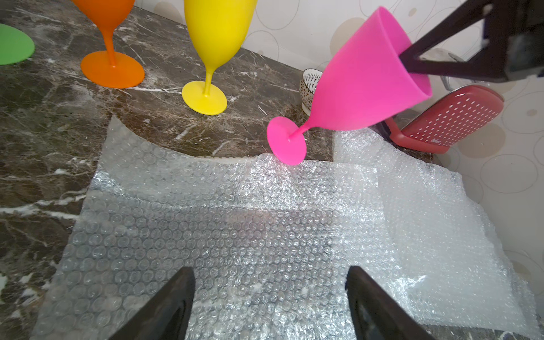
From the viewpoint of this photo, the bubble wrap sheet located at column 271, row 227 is 26.3 centimeters away.
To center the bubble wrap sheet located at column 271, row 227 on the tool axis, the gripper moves 0.2 centimeters to the right and 9.8 centimeters down.
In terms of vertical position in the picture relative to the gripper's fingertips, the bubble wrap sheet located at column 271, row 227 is further up.
